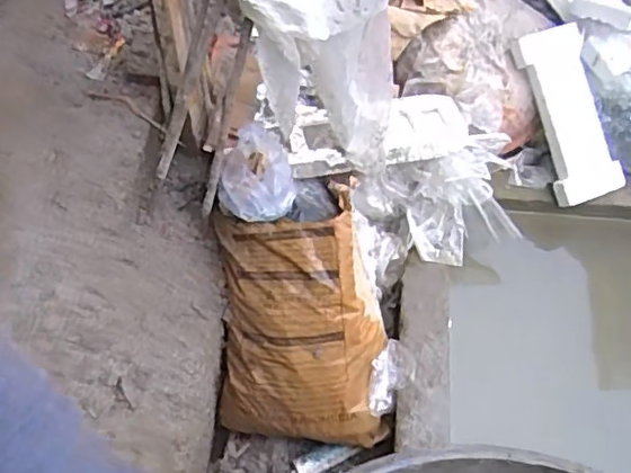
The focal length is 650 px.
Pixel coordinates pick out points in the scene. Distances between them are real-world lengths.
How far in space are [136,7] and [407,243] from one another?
863 millimetres

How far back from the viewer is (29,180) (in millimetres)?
1128

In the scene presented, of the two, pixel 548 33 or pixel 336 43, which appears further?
pixel 548 33

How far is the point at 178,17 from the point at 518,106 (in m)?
0.791

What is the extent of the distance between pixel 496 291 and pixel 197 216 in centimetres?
73.5

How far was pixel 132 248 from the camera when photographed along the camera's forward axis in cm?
120.7

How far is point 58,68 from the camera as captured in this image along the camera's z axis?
1.455 metres

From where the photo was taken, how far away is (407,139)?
1363 mm

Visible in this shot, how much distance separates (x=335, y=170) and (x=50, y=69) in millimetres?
689

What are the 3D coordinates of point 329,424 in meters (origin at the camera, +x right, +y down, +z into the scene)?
(0.027, 0.357, 1.240)

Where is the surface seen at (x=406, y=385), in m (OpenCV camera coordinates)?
(0.175, 0.288, 1.257)

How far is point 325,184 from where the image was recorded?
1355 mm

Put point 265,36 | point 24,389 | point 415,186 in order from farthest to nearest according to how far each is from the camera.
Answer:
point 415,186 > point 265,36 > point 24,389

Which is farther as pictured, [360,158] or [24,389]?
[360,158]

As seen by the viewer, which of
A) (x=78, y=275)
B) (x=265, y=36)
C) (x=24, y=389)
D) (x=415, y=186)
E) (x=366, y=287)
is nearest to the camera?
(x=24, y=389)

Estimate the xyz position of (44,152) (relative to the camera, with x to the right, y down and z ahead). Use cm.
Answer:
(-48.8, -15.1, 117.2)

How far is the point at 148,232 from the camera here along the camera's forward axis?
126.2 cm

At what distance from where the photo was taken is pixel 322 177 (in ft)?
4.419

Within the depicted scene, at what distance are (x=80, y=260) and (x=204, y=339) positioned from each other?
271 mm

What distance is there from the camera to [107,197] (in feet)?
3.870

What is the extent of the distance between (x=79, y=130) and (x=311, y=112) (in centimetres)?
47.5

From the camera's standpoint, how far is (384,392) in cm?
126.0

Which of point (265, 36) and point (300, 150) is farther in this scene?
point (300, 150)
